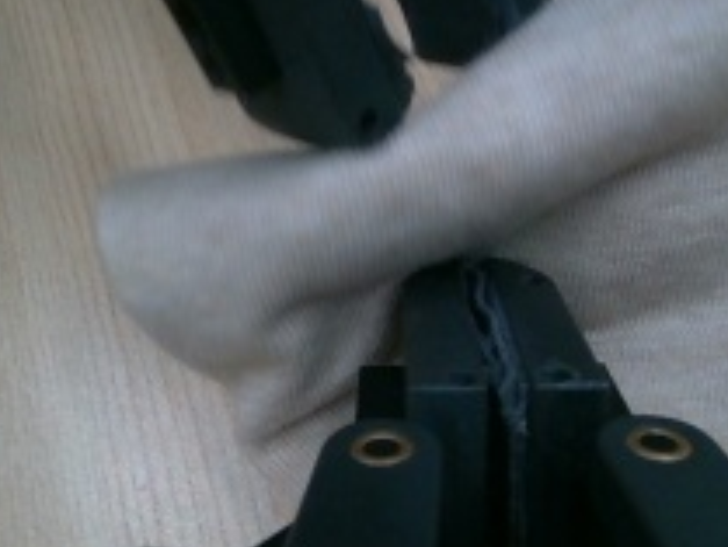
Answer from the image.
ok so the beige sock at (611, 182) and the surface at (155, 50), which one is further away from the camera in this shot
the surface at (155, 50)

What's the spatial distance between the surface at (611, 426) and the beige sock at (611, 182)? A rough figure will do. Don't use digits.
three centimetres

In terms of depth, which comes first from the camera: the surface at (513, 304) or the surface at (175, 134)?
the surface at (513, 304)

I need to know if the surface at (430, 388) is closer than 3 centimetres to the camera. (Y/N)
N

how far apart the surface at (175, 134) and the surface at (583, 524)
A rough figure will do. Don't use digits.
eleven centimetres

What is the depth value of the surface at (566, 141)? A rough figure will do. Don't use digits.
seven centimetres

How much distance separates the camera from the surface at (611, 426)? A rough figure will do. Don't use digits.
six centimetres

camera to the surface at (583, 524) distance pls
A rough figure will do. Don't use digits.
six centimetres

